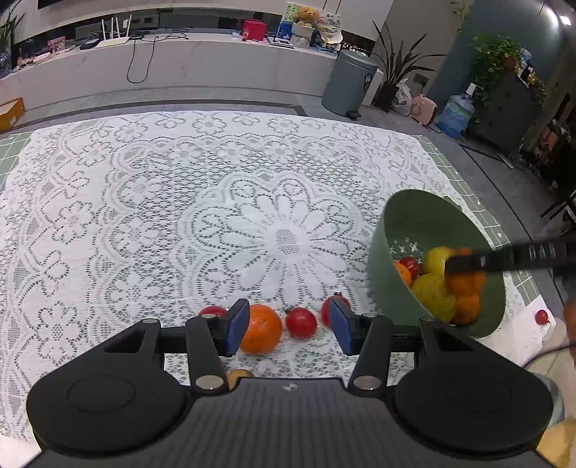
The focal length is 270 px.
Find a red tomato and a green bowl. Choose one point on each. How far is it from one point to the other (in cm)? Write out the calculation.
Red tomato: pixel (301, 320), depth ~ 23.8 cm
Green bowl: pixel (417, 221), depth ~ 34.8 cm
Gap across the image ~ 19.6 cm
Depth gap = 34.8 - 23.8 = 11.0 cm
Straight-line distance = sqrt(gap across the image**2 + depth gap**2) = sqrt(19.6**2 + 11.0**2) = 22.5 cm
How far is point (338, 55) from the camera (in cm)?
135.6
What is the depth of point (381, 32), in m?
1.49
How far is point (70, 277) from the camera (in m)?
0.22
